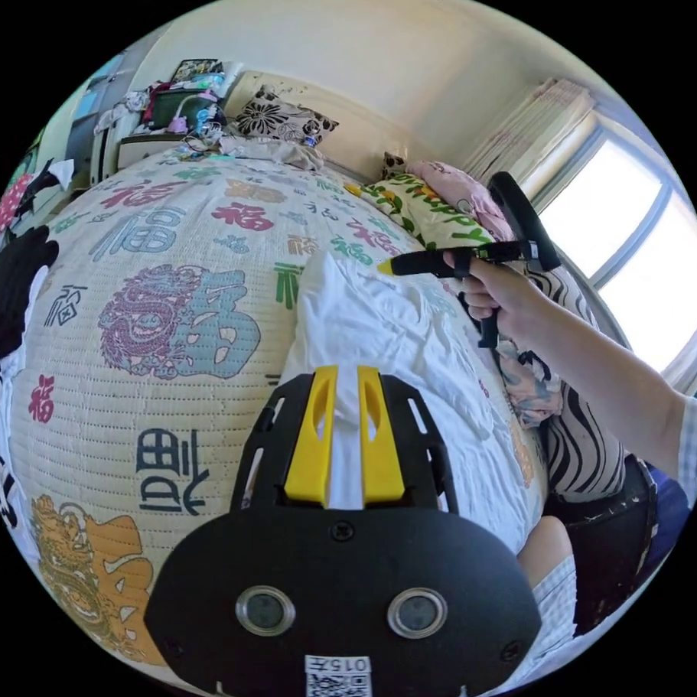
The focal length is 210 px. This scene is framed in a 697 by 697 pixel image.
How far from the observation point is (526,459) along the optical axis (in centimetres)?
37.0

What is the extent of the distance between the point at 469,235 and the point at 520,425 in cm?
84.0

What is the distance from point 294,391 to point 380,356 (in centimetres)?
21.1

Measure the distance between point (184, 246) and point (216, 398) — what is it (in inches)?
9.77

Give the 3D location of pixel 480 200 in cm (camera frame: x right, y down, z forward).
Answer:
(67.9, -77.5, 83.3)

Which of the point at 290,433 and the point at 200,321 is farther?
the point at 200,321

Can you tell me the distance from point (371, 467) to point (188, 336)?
216 mm

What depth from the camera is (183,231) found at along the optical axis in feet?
0.852

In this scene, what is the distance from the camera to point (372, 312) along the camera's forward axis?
1.143ft

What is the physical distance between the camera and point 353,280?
0.369 m

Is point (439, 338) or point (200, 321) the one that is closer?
point (200, 321)

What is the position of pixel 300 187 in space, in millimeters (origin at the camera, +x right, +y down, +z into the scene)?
(-176, -595, 655)

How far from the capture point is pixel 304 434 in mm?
77

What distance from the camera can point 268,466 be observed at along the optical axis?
0.210ft

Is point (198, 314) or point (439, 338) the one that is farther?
point (439, 338)

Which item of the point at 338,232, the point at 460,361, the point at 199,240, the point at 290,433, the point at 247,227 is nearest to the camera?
the point at 290,433

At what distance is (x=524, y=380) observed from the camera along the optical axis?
49.0 cm

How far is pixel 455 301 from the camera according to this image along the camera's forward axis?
2.183 feet

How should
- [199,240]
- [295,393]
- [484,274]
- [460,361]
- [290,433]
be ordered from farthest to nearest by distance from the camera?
[460,361], [199,240], [484,274], [295,393], [290,433]

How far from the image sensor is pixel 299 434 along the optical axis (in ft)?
0.254

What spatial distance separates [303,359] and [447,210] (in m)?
1.165

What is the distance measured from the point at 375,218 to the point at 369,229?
0.204 meters

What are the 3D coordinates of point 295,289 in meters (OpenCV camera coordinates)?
(-0.077, -0.086, 0.301)
